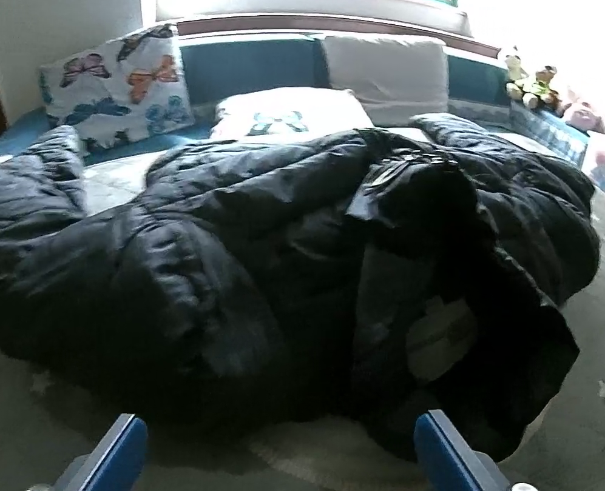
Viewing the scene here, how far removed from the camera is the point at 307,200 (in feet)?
0.849

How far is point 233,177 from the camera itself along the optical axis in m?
0.270

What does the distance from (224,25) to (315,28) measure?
0.456 meters

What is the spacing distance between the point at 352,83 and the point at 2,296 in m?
1.629

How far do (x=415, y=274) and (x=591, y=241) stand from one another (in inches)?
8.88

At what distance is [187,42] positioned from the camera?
1.410 meters

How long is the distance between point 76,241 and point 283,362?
15.9 centimetres

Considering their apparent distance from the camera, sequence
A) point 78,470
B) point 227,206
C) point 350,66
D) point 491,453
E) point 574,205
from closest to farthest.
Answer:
point 78,470 < point 491,453 < point 227,206 < point 574,205 < point 350,66

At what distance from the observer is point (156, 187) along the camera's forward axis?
0.860ft

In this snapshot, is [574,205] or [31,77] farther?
[31,77]

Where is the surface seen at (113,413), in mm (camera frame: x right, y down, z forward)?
(-143, 122, 234)

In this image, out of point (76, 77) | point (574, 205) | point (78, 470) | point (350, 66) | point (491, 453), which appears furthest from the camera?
point (350, 66)

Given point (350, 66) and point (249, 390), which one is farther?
point (350, 66)

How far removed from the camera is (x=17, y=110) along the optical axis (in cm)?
134.7

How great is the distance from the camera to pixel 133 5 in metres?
1.302

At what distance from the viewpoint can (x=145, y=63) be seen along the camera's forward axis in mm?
1308

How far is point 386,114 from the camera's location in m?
1.624

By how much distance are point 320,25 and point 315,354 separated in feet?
6.306

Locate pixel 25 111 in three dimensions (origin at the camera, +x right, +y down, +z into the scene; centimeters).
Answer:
(-129.4, -72.3, 136.5)

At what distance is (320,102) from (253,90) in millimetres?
366

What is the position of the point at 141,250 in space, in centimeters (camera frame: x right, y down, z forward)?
(-9.2, 0.1, 20.2)

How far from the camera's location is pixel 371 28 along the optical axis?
177.1 centimetres

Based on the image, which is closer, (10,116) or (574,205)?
(574,205)
